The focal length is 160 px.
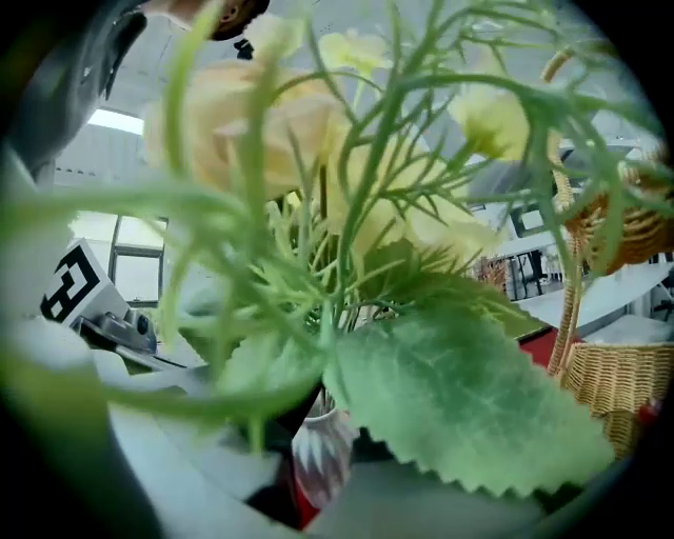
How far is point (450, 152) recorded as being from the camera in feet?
2.90

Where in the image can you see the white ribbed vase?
(319,457)
